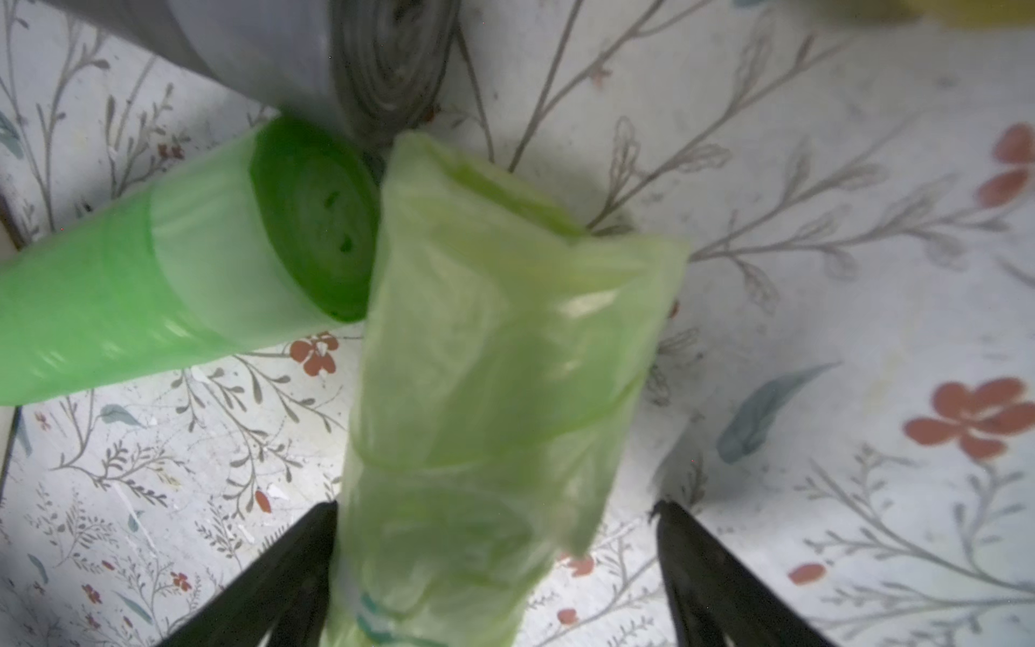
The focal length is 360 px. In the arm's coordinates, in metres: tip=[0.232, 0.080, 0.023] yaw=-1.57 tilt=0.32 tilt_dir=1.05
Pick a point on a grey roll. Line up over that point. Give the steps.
Grey roll: at (343, 61)
Spot straight below the gripper: (519, 476)
Gap right in the picture ≈ -0.020 m
Gap up in the picture ≈ 0.095 m
Picture right, in the arm's axes = (cos(yaw), sin(yaw)) = (cos(-1.57), sin(-1.57)) = (0.001, -1.000)
Picture up, in the arm's axes = (-sin(yaw), cos(yaw)) = (1.000, 0.001)
Move = gap right * picture right + gap up * picture up = -0.020 * (0.001, -1.000) + 0.095 * (1.000, 0.001) = (0.095, 0.020) m
New position = tip + move = (0.232, 0.080) + (0.095, 0.020) = (0.327, 0.100) m
Distance to move = sqrt(0.095^2 + 0.020^2) = 0.097 m
Lined up before moving (within 0.02 m)? 0.097 >= 0.02, so no
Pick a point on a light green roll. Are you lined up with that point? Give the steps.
Light green roll: at (221, 263)
Spot straight below the gripper: (519, 476)
Gap right in the picture ≈ -0.050 m
Gap up in the picture ≈ 0.065 m
Picture right, in the arm's axes = (cos(yaw), sin(yaw)) = (cos(-1.57), sin(-1.57)) = (0.001, -1.000)
Picture up, in the arm's axes = (-sin(yaw), cos(yaw)) = (1.000, 0.001)
Move = gap right * picture right + gap up * picture up = -0.050 * (0.001, -1.000) + 0.065 * (1.000, 0.001) = (0.065, 0.050) m
New position = tip + move = (0.232, 0.080) + (0.065, 0.050) = (0.297, 0.130) m
Distance to move = sqrt(0.065^2 + 0.050^2) = 0.082 m
Lined up (within 0.02 m)? 0.082 >= 0.02, so no
